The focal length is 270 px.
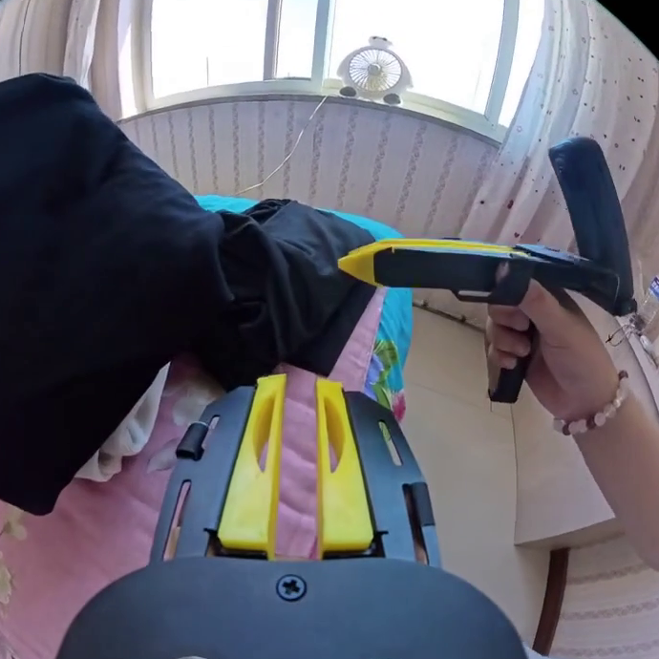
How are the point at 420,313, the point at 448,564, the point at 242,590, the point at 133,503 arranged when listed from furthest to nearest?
the point at 420,313 → the point at 448,564 → the point at 133,503 → the point at 242,590

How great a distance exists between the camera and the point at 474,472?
40.08 inches

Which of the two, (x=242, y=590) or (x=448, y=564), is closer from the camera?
(x=242, y=590)

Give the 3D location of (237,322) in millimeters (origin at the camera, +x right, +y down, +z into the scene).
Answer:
(-121, -12, 343)

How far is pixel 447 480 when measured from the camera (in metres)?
0.975

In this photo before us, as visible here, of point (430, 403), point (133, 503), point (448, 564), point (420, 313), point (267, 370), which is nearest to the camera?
point (133, 503)

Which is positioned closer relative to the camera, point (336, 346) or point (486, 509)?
point (336, 346)

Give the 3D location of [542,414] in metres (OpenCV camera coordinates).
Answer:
(1.074, 0.367, 1.067)

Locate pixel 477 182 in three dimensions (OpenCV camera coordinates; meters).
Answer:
(0.728, -0.741, 1.141)

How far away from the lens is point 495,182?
42.64 inches

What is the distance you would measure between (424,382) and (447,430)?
0.880ft

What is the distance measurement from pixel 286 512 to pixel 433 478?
957 millimetres

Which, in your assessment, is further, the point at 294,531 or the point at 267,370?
the point at 267,370

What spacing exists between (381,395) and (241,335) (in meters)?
0.233

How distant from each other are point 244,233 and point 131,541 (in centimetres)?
42.9

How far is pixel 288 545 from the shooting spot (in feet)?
0.765

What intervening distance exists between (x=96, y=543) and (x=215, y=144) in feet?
5.758

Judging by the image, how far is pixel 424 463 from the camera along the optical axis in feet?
3.331

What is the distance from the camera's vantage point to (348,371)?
0.407 meters

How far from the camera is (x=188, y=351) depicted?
37.6 centimetres

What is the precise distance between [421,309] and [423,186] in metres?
0.764

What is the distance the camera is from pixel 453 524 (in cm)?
84.4

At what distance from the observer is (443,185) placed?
1.203 meters
